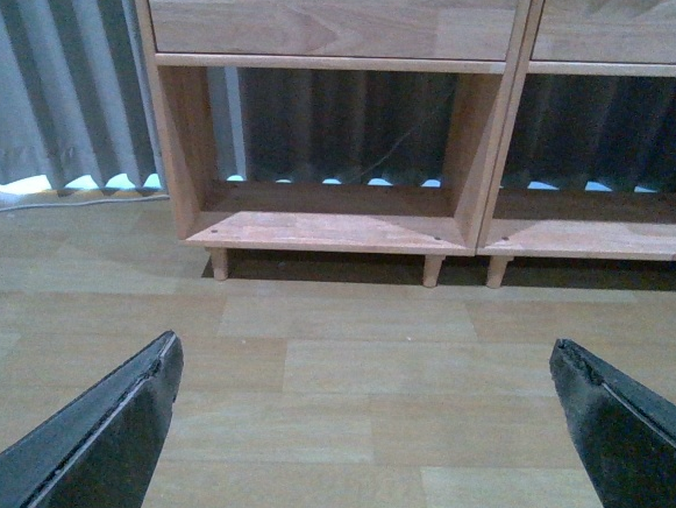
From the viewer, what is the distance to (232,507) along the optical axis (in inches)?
23.43

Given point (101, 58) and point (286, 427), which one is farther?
point (101, 58)

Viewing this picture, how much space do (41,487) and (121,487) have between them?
0.02 meters

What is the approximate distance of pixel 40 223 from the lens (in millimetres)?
1144

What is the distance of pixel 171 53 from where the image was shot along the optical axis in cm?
74.7

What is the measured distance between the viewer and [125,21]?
3.377 ft

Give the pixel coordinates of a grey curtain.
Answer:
(47,85)

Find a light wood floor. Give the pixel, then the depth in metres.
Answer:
[336,366], 0.812 metres

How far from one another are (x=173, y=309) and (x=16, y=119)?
67.1cm

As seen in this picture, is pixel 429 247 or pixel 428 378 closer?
pixel 428 378

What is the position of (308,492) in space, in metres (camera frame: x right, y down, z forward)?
(-0.039, 0.319, 0.618)

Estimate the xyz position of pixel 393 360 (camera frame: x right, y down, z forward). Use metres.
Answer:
(0.099, 0.189, 0.829)

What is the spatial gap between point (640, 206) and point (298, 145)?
0.83 meters

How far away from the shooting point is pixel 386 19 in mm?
712

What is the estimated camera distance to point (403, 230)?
99.9cm

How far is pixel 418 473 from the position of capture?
2.127ft

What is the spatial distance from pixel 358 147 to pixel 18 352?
81.7 cm

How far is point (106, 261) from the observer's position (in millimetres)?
1028

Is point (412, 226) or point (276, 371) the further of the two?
point (412, 226)
